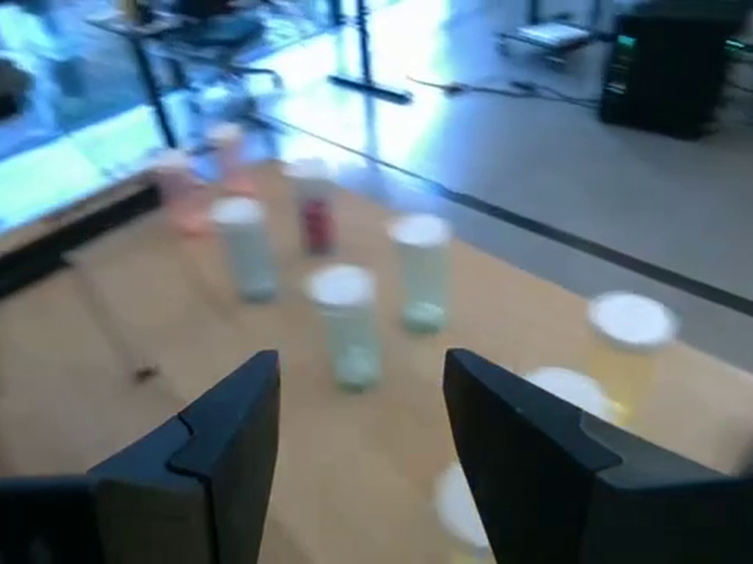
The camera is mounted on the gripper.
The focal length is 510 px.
**Question:** Real-world size check: the pink bottle at (184, 193) or the white cap at (631, 318), which is smaller?
1. the pink bottle
2. the white cap
**Answer:** 2

**Question:** Horizontal direction for moving the white cap at (631, 318) to the pink bottle at (184, 193)? (left/right)
1. left
2. right
**Answer:** 1

**Question:** If the robot picked up the pink bottle at (184, 193), which way would it have to carry it in the image to reach the white cap at (631, 318), down or up?
1. up
2. down
**Answer:** 2

